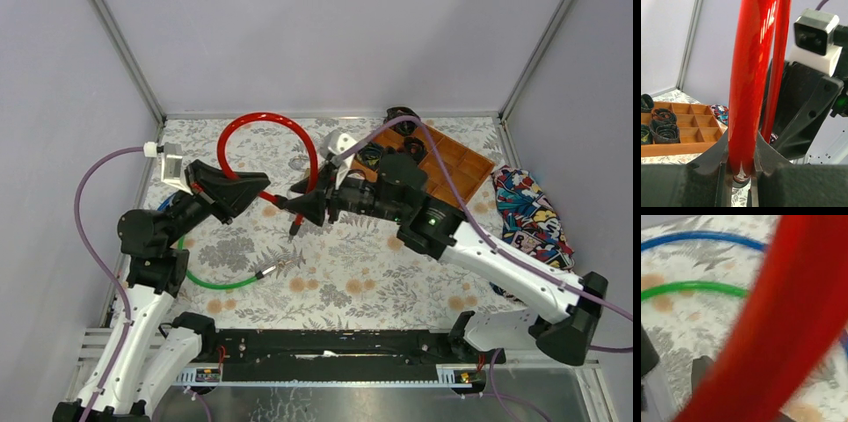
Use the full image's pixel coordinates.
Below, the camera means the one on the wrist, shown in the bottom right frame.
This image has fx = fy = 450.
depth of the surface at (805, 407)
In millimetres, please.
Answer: 554 millimetres
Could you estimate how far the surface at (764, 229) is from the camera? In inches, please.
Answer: 29.0 inches
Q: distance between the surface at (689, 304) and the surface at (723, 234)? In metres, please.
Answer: 0.150 metres
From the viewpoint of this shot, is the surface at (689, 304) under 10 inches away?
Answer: no
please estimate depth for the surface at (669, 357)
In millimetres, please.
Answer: 576 millimetres
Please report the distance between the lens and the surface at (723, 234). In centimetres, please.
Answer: 71.9 centimetres
